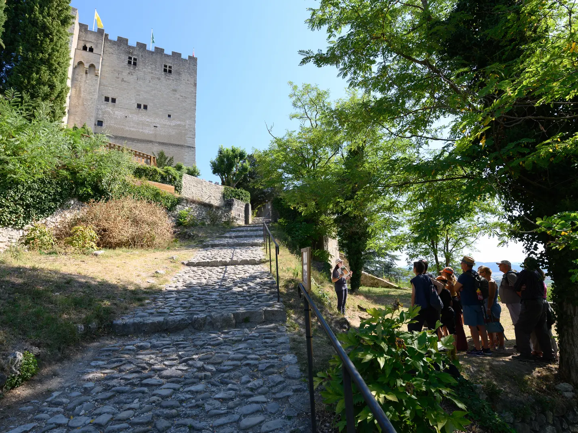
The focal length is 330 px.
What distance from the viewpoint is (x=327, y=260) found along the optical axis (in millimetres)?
16943

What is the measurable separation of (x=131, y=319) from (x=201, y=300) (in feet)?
4.88

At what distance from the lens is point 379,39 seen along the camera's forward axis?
20.5 feet

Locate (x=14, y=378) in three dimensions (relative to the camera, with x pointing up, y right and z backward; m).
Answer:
(-1.73, -2.93, -3.55)

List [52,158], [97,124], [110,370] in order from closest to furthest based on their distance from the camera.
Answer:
[110,370], [52,158], [97,124]

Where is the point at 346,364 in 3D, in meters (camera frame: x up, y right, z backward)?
(-0.80, 0.31, -1.79)

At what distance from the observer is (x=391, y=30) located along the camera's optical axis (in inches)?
252

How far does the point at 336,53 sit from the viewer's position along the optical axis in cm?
655

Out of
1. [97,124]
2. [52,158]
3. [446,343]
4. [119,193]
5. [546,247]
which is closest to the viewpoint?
[446,343]

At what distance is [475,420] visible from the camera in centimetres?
424

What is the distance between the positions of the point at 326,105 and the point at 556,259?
13.5m

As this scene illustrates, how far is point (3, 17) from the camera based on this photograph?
13389 millimetres

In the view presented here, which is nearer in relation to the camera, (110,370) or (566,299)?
(110,370)

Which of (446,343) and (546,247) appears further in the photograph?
(546,247)

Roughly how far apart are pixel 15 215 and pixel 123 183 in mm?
4370

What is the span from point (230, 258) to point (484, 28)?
28.5 feet

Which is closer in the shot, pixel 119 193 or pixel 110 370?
pixel 110 370

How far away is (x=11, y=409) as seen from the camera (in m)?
3.18

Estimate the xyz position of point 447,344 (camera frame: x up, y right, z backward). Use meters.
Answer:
(-1.03, 1.27, -2.64)

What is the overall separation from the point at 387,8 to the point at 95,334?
7.47 m

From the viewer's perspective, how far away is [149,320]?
215 inches

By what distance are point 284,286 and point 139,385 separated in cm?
430

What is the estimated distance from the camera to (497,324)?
265 inches
